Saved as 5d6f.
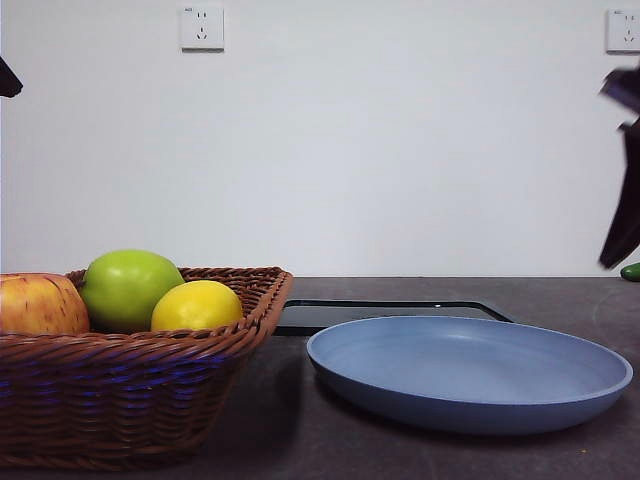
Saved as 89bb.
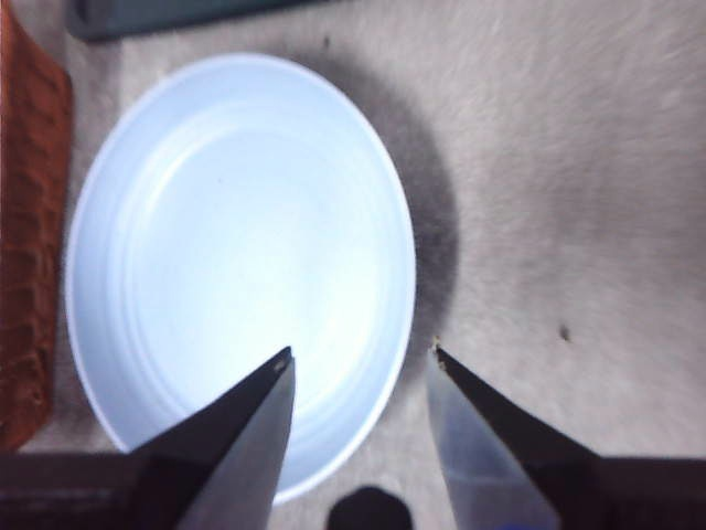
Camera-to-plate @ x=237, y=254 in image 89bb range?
24.5 cm
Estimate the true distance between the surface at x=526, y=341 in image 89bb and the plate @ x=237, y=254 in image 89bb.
14.1 cm
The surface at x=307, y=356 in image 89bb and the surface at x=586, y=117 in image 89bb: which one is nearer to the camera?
the surface at x=586, y=117 in image 89bb
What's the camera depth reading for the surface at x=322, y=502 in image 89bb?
21.6 cm
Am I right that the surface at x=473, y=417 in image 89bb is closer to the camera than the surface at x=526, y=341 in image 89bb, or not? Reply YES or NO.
YES
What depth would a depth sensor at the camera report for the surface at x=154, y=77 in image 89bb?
28.0 cm
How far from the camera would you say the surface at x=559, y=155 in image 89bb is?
17.8 cm
